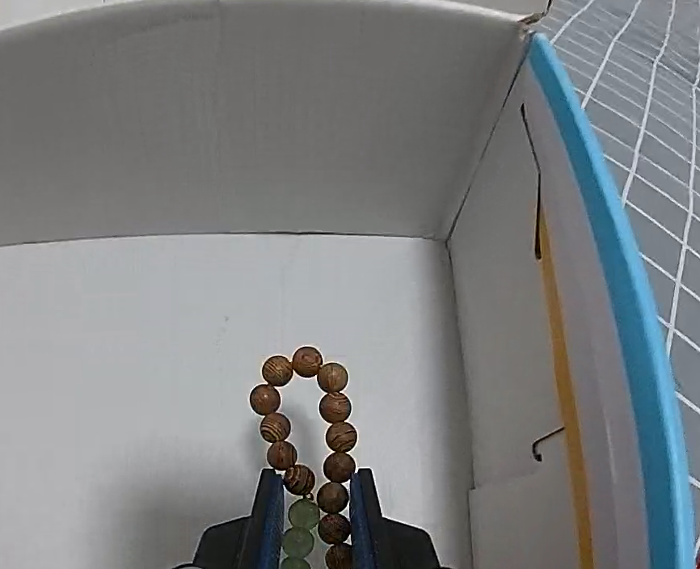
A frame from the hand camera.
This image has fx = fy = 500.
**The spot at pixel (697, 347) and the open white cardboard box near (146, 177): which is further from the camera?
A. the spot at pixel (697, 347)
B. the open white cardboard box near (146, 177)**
A

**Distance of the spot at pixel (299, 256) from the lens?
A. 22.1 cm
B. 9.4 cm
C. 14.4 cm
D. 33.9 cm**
A

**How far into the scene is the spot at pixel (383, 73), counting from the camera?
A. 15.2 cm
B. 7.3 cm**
A

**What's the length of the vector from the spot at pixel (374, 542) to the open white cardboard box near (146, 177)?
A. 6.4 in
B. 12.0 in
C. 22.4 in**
A

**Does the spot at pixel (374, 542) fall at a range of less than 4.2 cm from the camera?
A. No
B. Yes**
A

